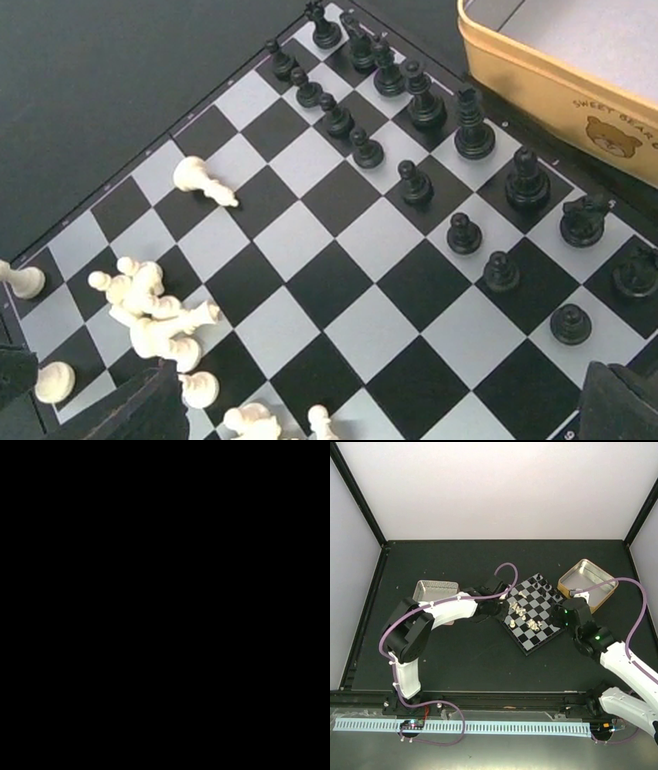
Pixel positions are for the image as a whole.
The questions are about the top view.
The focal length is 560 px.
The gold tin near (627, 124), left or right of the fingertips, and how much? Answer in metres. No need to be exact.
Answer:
right: 0.10 m
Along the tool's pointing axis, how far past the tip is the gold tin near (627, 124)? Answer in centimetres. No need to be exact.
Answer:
15 cm
